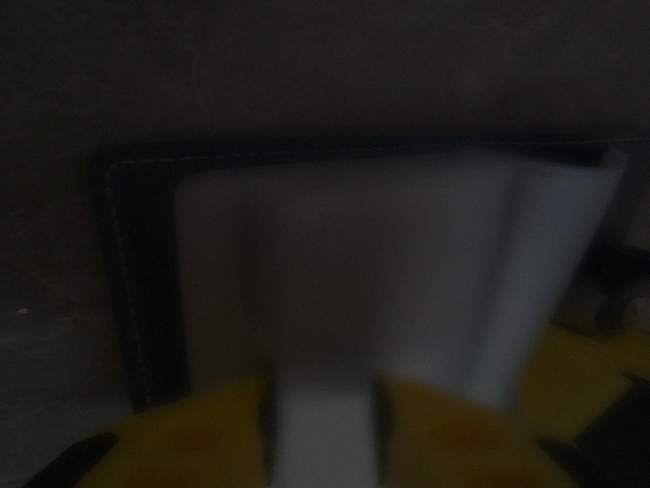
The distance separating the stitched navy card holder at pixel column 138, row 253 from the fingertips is 5 centimeters.
